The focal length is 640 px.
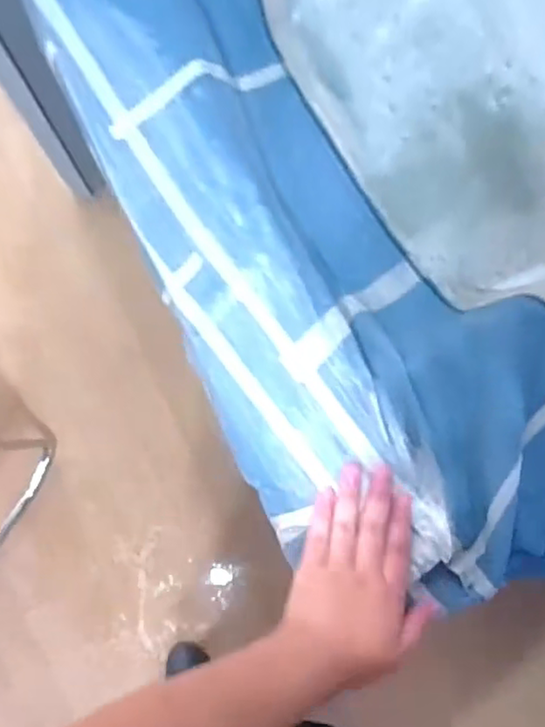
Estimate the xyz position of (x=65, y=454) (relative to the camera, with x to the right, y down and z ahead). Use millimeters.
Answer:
(-434, 202, 1336)

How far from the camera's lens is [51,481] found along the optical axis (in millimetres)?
1322

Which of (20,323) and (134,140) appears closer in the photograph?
(134,140)

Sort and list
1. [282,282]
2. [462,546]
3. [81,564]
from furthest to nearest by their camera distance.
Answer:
[81,564]
[282,282]
[462,546]

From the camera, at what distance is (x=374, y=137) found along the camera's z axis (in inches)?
25.31

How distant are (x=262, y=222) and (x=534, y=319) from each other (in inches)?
8.77

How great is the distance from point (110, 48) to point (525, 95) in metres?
0.354

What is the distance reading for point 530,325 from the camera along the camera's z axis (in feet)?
1.681

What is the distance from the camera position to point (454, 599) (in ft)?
1.553

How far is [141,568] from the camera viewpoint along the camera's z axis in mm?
1281

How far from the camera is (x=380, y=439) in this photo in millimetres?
504

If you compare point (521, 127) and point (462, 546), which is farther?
point (521, 127)

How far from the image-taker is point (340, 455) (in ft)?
1.651

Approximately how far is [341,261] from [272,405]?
16.5 centimetres

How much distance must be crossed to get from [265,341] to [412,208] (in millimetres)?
208

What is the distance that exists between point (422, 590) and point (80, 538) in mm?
1004

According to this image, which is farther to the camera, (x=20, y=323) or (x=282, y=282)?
(x=20, y=323)

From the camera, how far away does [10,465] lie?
136.7 centimetres

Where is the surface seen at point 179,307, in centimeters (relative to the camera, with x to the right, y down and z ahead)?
(-7.2, -3.5, 52.8)

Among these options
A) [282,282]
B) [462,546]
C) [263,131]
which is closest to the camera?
[462,546]

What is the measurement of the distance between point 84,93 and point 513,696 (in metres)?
1.682

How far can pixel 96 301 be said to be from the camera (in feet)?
4.403

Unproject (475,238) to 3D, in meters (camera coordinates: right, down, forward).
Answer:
(0.184, -0.102, 0.626)
